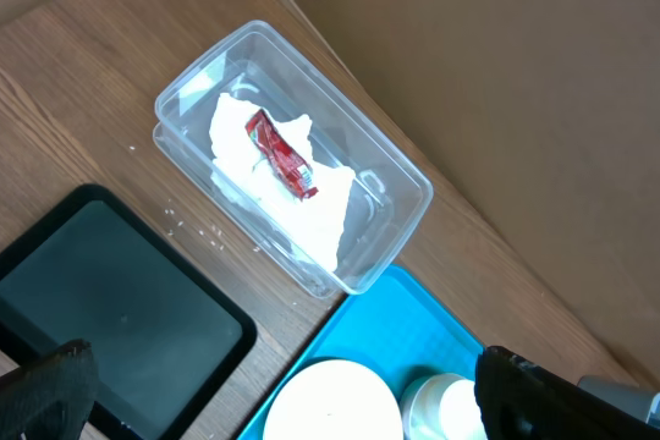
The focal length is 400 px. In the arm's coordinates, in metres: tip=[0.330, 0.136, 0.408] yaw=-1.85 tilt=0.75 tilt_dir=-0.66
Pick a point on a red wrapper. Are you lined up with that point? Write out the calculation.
Red wrapper: pixel (291, 166)
Where the gripper would land if lowered vertically: (175, 321)
Gap right in the picture: about 0.134 m
Gap up in the picture: about 0.201 m
Picture right, in the arm's axes = (cos(yaw), sin(yaw)) = (cos(-1.85), sin(-1.85)) = (-0.276, -0.961)
Picture up, in the arm's axes = (-sin(yaw), cos(yaw)) = (0.961, -0.276)
Move = gap right * picture right + gap up * picture up = 0.134 * (-0.276, -0.961) + 0.201 * (0.961, -0.276) = (0.156, -0.184) m
New position = tip + move = (0.330, 0.136) + (0.156, -0.184) = (0.486, -0.048) m
Distance to move = sqrt(0.156^2 + (-0.184)^2) = 0.241 m
Lined up (within 0.02 m)? 0.241 >= 0.02, so no
